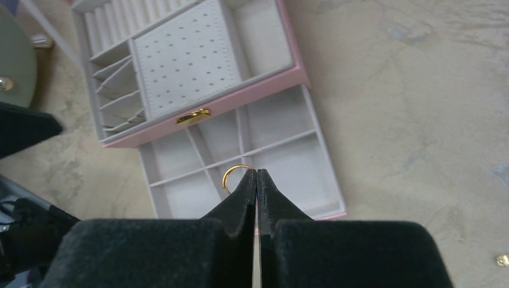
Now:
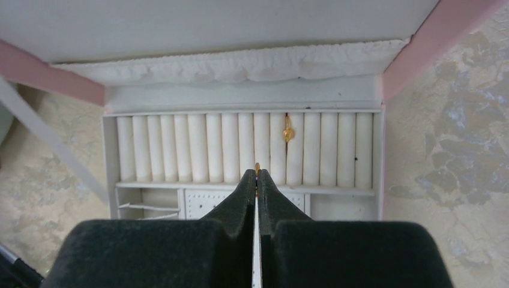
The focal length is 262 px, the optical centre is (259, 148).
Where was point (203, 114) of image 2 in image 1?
out of view
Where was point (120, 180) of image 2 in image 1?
[92, 56]
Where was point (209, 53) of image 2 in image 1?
out of view
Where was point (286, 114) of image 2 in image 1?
out of view
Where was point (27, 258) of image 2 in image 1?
[58, 203]
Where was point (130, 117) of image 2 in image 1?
[94, 11]
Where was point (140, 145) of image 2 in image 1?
[103, 26]
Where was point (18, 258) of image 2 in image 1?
[51, 205]
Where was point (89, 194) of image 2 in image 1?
[93, 124]
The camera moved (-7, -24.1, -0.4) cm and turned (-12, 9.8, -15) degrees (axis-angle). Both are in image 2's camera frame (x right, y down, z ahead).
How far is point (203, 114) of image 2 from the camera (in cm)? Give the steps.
In image 1: out of view, so can't triangulate
Depth by eye ≈ 22.0 cm
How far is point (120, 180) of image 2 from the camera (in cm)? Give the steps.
In image 1: (92, 56)
Lens distortion: small
With the camera's turn undone = (92, 56) rotated by (12, -9.8, 15) degrees = (39, -92)
Disparity in y = -92 - 180 = -272 px
Pixels from centre = -92 - 148 = -240 px
Depth = (focal length × move down - pixels from centre × move ahead) / disparity = (262 × (-24.1) - (-240) × (-0.4)) / (-272) = (-6314.2 - 96) / (-272) = -6410.2 / (-272) = 23.6 cm
